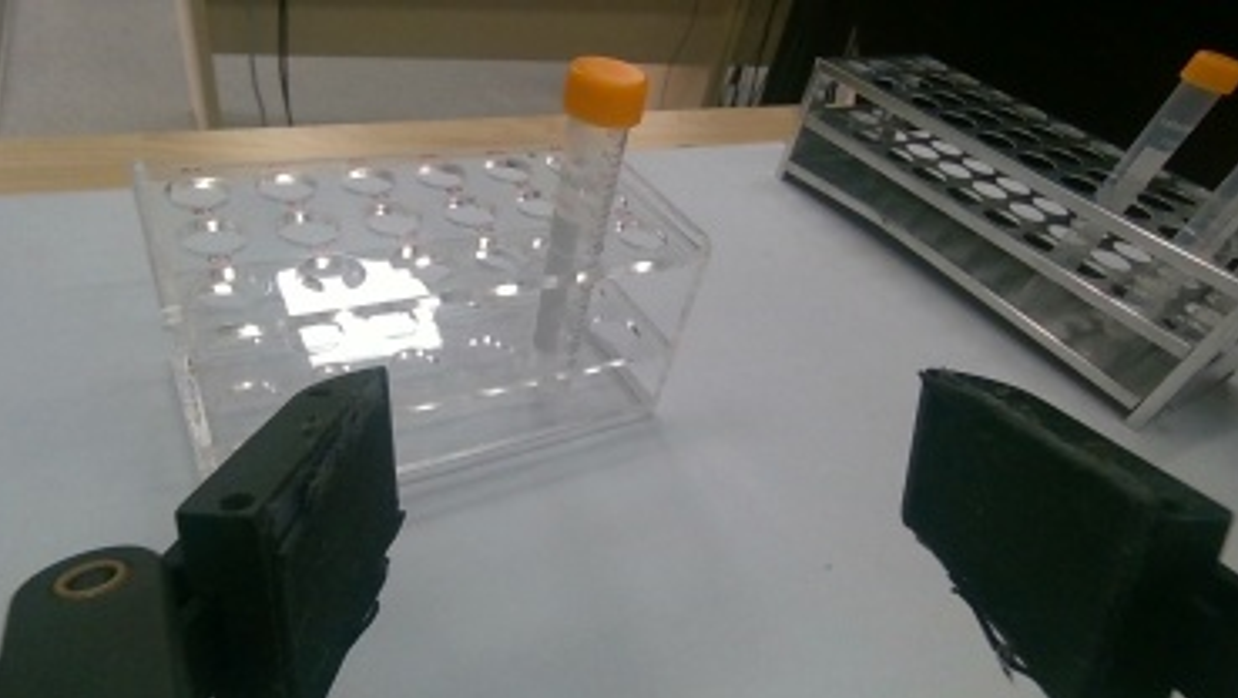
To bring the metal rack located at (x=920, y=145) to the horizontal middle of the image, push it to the left.
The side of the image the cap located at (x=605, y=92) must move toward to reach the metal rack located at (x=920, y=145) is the right.
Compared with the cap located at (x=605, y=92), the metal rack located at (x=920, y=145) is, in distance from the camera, farther.
